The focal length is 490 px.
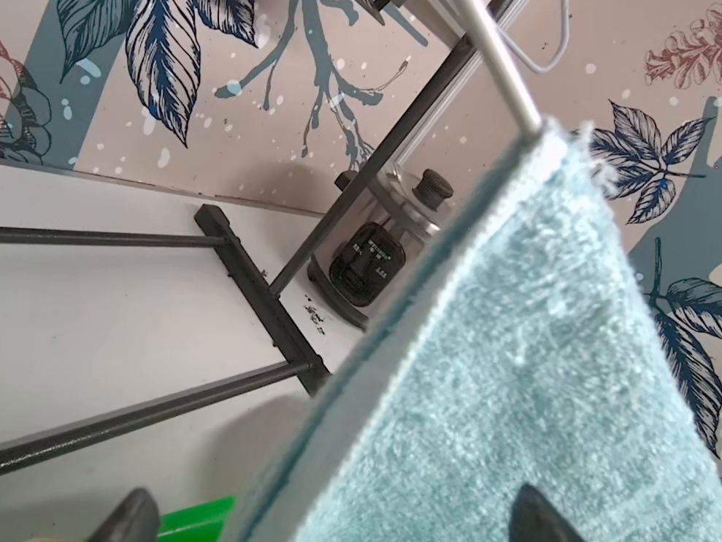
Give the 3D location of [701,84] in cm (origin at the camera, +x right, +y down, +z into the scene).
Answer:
(48.0, -25.0, 71.1)

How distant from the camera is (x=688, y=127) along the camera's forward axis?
2.368 feet

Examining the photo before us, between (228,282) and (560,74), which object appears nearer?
(228,282)

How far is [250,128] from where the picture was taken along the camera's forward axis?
0.728 meters

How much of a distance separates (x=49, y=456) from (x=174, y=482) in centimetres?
8.9

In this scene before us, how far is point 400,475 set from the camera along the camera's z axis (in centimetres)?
12.2

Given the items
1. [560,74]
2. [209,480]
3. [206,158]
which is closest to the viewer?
[209,480]

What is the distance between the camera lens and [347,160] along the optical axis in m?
0.945

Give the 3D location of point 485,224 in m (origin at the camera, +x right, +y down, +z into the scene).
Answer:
(0.021, -0.008, 0.083)

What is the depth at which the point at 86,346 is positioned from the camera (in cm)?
39.5

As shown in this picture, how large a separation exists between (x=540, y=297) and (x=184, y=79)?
608 millimetres

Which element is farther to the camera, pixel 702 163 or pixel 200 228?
pixel 702 163

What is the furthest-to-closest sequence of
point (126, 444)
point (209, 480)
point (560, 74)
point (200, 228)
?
point (560, 74) → point (200, 228) → point (209, 480) → point (126, 444)

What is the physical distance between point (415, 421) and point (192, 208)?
60.8cm

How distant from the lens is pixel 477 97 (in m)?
0.912

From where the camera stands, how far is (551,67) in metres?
0.825

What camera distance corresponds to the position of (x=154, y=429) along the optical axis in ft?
1.276

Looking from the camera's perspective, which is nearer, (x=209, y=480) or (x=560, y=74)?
(x=209, y=480)

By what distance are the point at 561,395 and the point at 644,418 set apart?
2.6 centimetres

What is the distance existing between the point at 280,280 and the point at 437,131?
52.1 centimetres

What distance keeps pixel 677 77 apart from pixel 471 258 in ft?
2.700

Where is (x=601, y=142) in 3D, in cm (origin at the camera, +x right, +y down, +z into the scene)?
(37.5, -19.2, 78.6)

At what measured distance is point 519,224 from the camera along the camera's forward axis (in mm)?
88
